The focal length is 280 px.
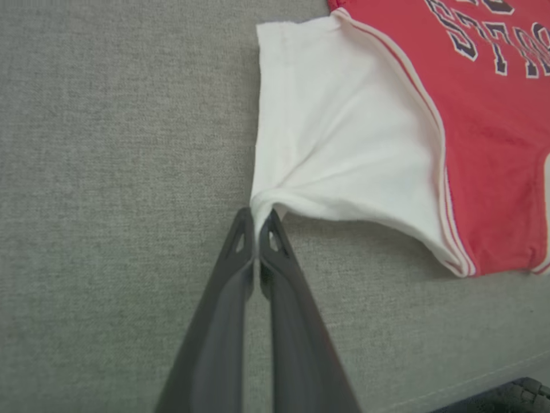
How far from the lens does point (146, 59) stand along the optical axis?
126mm

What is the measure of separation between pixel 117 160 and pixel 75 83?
4.2cm

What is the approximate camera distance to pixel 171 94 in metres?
0.126

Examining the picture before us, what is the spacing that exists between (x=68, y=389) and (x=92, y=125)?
0.103 metres

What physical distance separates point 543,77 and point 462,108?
125 millimetres

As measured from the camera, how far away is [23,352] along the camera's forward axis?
89 mm

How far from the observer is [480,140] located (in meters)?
0.182

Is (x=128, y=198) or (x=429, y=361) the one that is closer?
(x=128, y=198)

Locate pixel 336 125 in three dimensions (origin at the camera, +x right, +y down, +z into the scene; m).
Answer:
(0.030, -0.040, 0.139)

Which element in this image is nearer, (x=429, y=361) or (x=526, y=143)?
(x=429, y=361)

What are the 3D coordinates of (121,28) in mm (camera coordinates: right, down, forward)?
(-76, -89, 127)

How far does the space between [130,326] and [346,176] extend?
0.111m

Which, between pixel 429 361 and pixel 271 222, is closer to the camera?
pixel 271 222

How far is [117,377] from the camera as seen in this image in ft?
0.324

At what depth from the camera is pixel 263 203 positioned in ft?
0.337

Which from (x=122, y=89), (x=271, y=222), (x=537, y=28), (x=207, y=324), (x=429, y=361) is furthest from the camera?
(x=537, y=28)

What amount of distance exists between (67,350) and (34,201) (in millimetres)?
58

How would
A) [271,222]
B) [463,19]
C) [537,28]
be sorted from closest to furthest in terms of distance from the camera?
[271,222] → [463,19] → [537,28]

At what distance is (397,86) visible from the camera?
15.7cm

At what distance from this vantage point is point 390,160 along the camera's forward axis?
0.143 metres

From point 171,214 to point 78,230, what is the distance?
3.6 centimetres

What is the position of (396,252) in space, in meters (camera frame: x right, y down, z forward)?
(0.062, 0.023, 0.150)

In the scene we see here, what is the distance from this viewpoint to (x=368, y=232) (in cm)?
14.7
